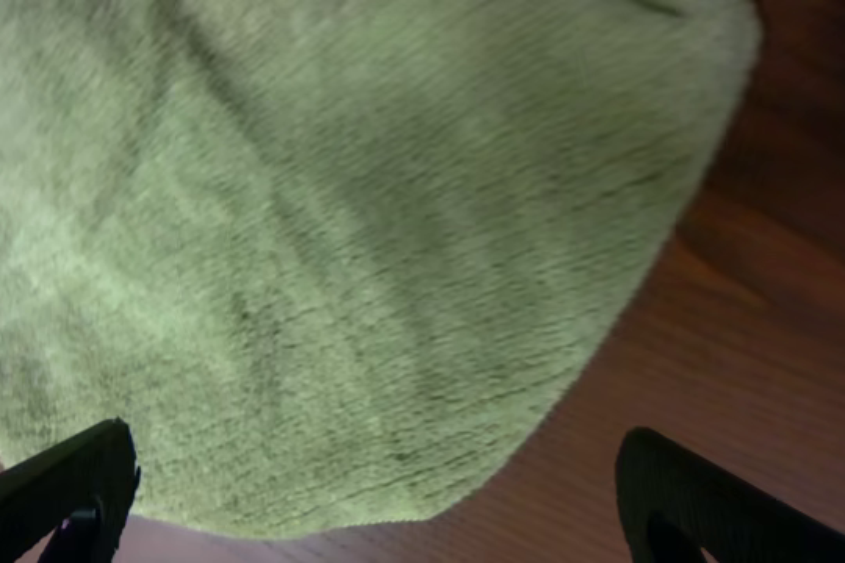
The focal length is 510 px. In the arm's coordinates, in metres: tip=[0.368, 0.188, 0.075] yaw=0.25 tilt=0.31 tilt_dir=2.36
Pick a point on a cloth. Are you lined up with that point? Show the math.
Cloth: pixel (293, 216)
Where the gripper would land: (407, 353)
Error right in the picture ≈ -0.036 m
Error up in the picture ≈ 0.043 m
Picture right, in the arm's axes = (cos(yaw), sin(yaw)) = (cos(0.25), sin(0.25)) = (0.969, 0.247)
Picture up, in the arm's axes = (-sin(yaw), cos(yaw)) = (-0.247, 0.969)
Move = error right * picture right + error up * picture up = -0.036 * (0.969, 0.247) + 0.043 * (-0.247, 0.969) = (-0.046, 0.033) m
Target = tip + move = (0.368, 0.188) + (-0.046, 0.033) = (0.322, 0.221) m
Distance to move = sqrt((-0.046)^2 + 0.033^2) = 0.057 m
Lined up (within 0.02 m)? 0.057 >= 0.02, so no
